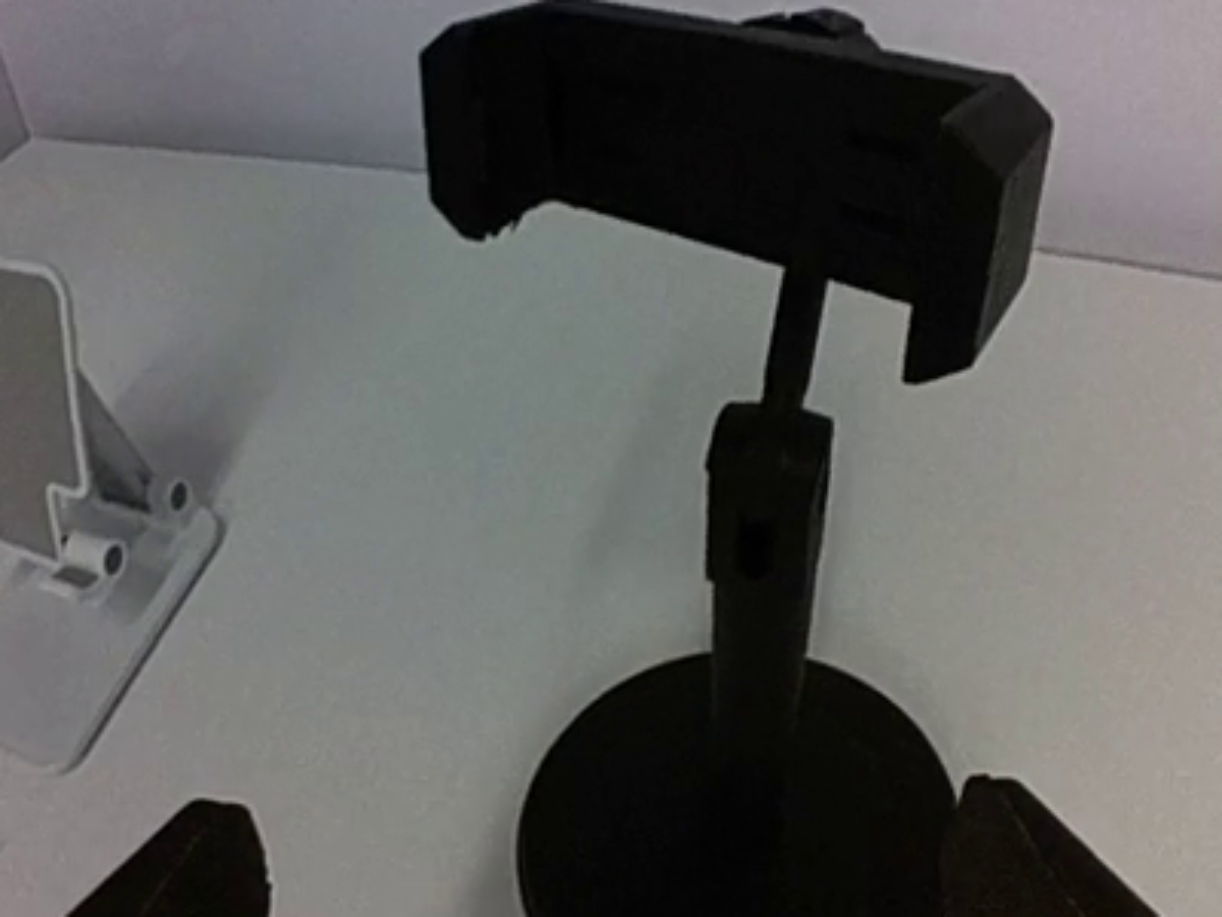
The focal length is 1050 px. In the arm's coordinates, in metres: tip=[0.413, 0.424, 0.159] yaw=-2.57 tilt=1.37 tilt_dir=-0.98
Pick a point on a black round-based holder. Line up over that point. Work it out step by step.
Black round-based holder: pixel (728, 845)
Going straight down, the gripper lands: below the picture
Offset right in the picture: about 0.022 m
Offset up in the picture: about 0.063 m
Picture right, in the arm's axes = (cos(yaw), sin(yaw)) = (cos(-2.57), sin(-2.57)) = (-0.841, -0.541)
Picture up, in the arm's axes = (-sin(yaw), cos(yaw)) = (0.541, -0.841)
Move = offset right * picture right + offset up * picture up = 0.022 * (-0.841, -0.541) + 0.063 * (0.541, -0.841) = (0.016, -0.065) m
Goal = tip + move = (0.413, 0.424) + (0.016, -0.065) = (0.429, 0.359) m
Length of the move = sqrt(0.016^2 + (-0.065)^2) = 0.067 m
Already lined up (within 0.02 m)? 0.067 >= 0.02, so no
